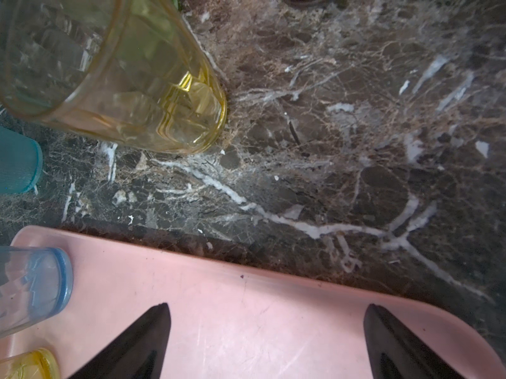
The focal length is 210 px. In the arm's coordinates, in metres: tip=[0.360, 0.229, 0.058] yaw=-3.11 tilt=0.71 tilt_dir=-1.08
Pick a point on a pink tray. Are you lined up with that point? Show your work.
Pink tray: pixel (260, 322)
Where the gripper would land if it went straight down: (286, 293)
Offset right in the image ~ -0.018 m
Offset up in the image ~ -0.017 m
Image right, in the arm's axes = (cos(yaw), sin(yaw)) = (cos(-3.11), sin(-3.11)) = (-1.000, -0.032)
Image up, in the arm's axes = (-sin(yaw), cos(yaw)) = (0.032, -1.000)
Move = offset right * image right + offset up * image up = -0.018 * (-1.000, -0.032) + (-0.017) * (0.032, -1.000) = (0.017, 0.018) m
Goal = tip + move = (0.360, 0.229) + (0.017, 0.018) = (0.377, 0.247) m
Length of the move = sqrt(0.017**2 + 0.018**2) = 0.025 m
Lined up (within 0.02 m)? 0.025 >= 0.02, so no
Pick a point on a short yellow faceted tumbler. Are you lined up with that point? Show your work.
Short yellow faceted tumbler: pixel (102, 70)
Where the gripper would land if it went straight down: (286, 293)
Offset right in the image ~ -0.041 m
Offset up in the image ~ 0.088 m
Image right, in the arm's axes = (cos(yaw), sin(yaw)) = (cos(-3.11), sin(-3.11)) = (-1.000, -0.032)
Image up, in the arm's axes = (-sin(yaw), cos(yaw)) = (0.032, -1.000)
Move = offset right * image right + offset up * image up = -0.041 * (-1.000, -0.032) + 0.088 * (0.032, -1.000) = (0.044, -0.087) m
Goal = tip + move = (0.360, 0.229) + (0.044, -0.087) = (0.404, 0.142) m
Length of the move = sqrt(0.044**2 + (-0.087)**2) = 0.097 m
Lined up (within 0.02 m)? 0.097 >= 0.02, so no
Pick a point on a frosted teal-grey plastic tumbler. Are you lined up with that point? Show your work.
Frosted teal-grey plastic tumbler: pixel (18, 161)
Where the gripper would land if it went straight down: (286, 293)
Offset right in the image ~ -0.269 m
Offset up in the image ~ 0.103 m
Image right, in the arm's axes = (cos(yaw), sin(yaw)) = (cos(-3.11), sin(-3.11)) = (-1.000, -0.032)
Image up, in the arm's axes = (-sin(yaw), cos(yaw)) = (0.032, -1.000)
Move = offset right * image right + offset up * image up = -0.269 * (-1.000, -0.032) + 0.103 * (0.032, -1.000) = (0.272, -0.094) m
Goal = tip + move = (0.360, 0.229) + (0.272, -0.094) = (0.632, 0.135) m
Length of the move = sqrt(0.272**2 + (-0.094)**2) = 0.288 m
Lined up (within 0.02 m)? 0.288 >= 0.02, so no
